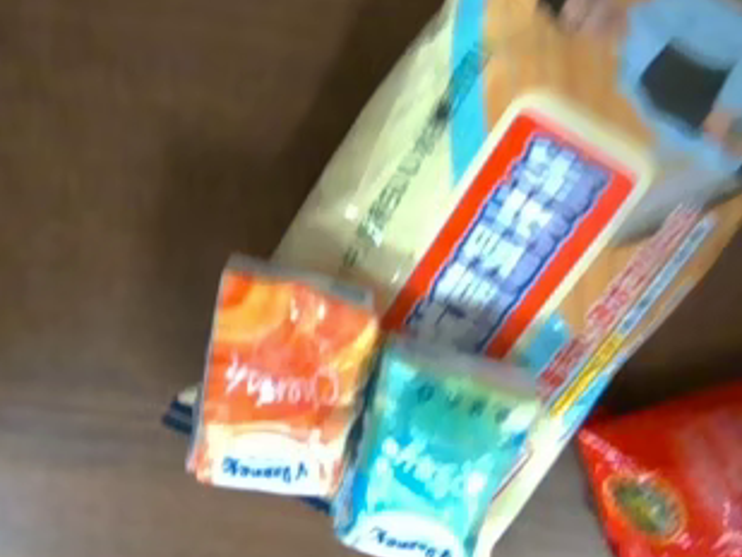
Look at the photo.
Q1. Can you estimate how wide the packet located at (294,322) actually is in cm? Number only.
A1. 5.0

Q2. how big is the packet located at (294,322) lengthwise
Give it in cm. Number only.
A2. 7.5

